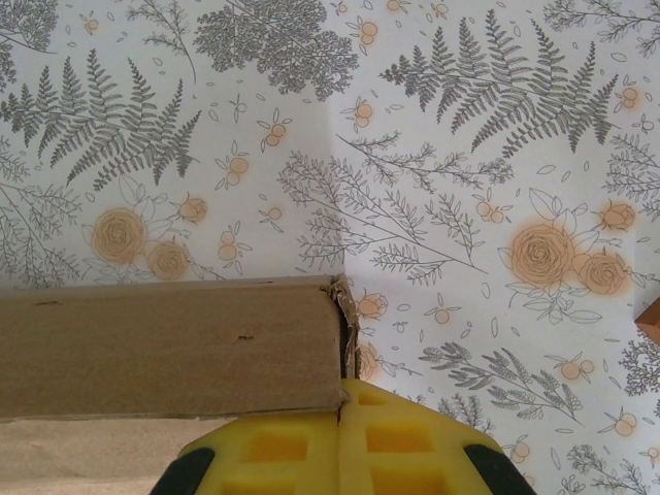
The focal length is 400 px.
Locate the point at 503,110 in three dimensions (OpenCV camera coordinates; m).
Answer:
(0.117, -0.093, 0.274)

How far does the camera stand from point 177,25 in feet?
0.958

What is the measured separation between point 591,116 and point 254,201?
237 mm

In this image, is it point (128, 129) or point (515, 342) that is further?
point (128, 129)

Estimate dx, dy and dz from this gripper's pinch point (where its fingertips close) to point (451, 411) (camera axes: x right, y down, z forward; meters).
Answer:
(0.077, 0.073, 0.170)

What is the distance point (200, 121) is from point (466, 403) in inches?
10.48

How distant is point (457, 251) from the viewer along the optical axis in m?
0.269

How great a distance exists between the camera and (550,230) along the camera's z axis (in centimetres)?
26.7

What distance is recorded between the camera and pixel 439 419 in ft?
0.233

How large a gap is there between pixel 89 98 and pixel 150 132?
0.055 metres

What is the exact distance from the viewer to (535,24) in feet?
0.906

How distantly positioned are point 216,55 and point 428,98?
15.5 centimetres

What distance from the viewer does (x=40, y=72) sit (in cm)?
29.6

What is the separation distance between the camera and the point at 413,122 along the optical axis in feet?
0.908

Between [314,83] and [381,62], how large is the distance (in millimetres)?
49

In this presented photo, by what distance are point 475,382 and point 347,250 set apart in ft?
0.398

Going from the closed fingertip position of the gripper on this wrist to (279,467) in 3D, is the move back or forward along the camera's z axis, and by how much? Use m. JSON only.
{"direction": "back", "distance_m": 0.033}

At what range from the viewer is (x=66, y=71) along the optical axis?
29.5 centimetres

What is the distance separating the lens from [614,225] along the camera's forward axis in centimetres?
26.4

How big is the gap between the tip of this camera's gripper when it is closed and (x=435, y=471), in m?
0.037

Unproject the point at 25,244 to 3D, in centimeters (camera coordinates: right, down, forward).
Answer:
(-22.3, -0.2, 28.8)

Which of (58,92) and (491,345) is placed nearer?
(491,345)

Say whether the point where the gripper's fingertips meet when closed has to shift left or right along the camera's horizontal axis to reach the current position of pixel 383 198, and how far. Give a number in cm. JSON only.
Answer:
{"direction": "right", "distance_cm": 3.3}

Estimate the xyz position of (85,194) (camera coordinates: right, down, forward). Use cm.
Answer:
(-17.9, -3.8, 28.8)
